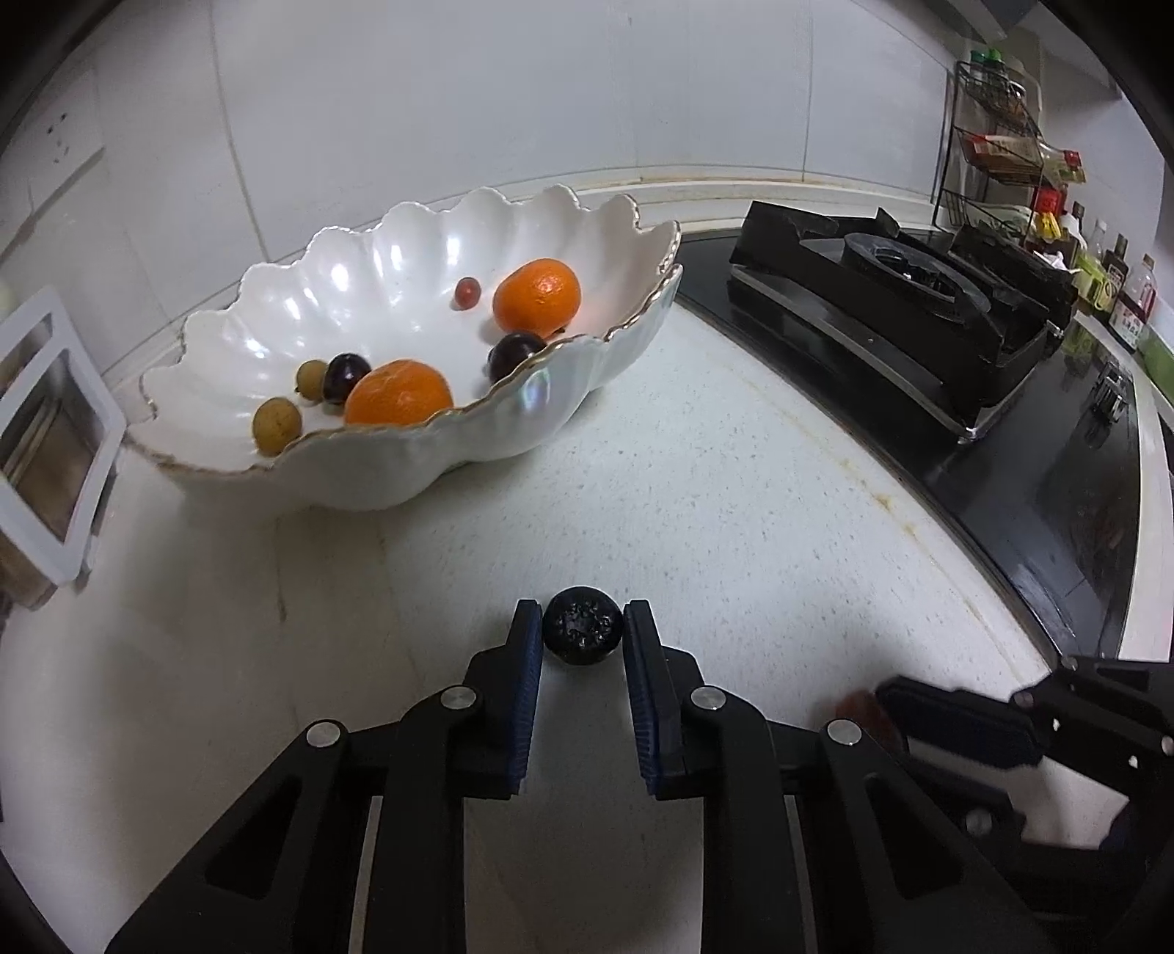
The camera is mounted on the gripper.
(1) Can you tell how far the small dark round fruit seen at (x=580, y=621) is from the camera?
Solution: ~118 mm
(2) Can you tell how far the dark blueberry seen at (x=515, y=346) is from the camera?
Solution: ~183 mm
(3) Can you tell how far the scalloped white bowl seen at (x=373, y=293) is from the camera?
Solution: ~269 mm
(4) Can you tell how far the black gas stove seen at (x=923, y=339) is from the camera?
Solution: ~172 mm
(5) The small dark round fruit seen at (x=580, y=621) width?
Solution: ~22 mm
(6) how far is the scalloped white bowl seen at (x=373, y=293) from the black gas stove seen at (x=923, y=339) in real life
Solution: ~342 mm
